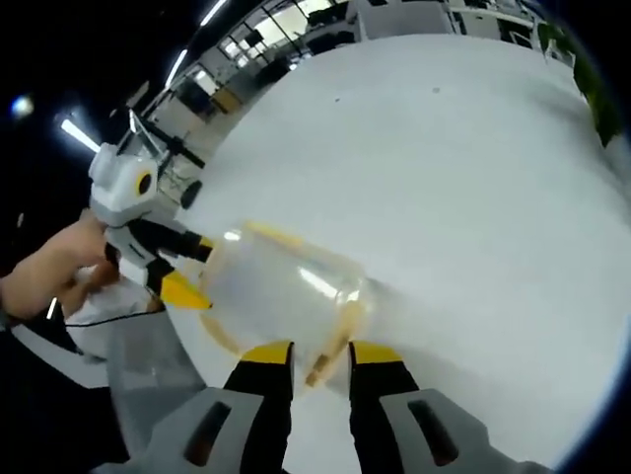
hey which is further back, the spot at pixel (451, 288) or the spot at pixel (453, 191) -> the spot at pixel (453, 191)
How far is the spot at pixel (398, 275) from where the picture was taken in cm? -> 18.6 centimeters
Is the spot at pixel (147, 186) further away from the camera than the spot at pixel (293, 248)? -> nope
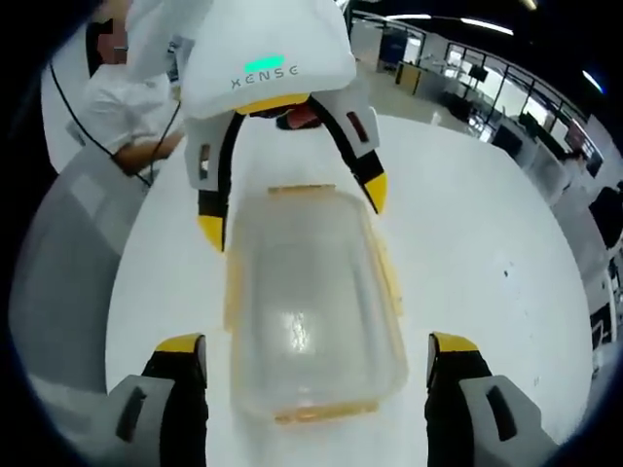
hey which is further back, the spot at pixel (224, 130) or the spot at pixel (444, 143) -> the spot at pixel (444, 143)
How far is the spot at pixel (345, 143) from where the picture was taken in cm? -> 12.6 centimeters
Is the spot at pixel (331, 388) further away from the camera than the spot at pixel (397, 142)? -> nope
